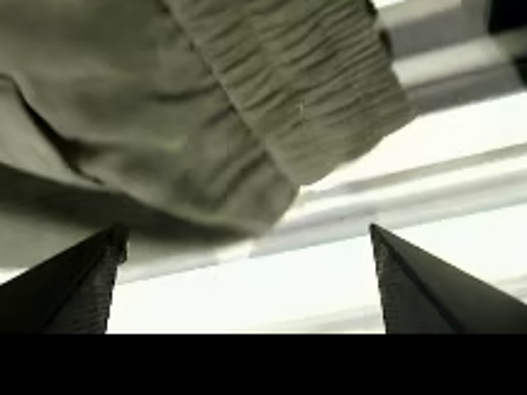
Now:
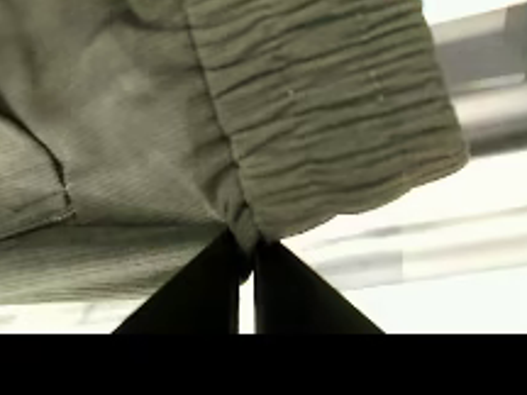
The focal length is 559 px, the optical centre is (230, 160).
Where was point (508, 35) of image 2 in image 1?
[472, 7]
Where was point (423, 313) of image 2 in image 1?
hidden
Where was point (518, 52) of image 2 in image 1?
[481, 22]
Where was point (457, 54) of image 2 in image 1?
[428, 26]
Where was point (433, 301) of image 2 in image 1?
hidden
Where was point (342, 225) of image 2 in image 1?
[330, 185]
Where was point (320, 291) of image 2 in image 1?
on the gripper
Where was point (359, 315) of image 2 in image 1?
on the gripper
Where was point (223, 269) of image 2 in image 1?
on the gripper
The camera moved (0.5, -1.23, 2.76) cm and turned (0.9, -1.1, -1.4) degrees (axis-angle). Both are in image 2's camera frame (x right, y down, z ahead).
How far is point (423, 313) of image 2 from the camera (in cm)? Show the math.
In image 1: hidden, so can't triangulate
Estimated depth ≈ 30.7 cm
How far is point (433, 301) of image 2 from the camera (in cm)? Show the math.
In image 1: hidden, so can't triangulate
Estimated depth ≈ 30.1 cm
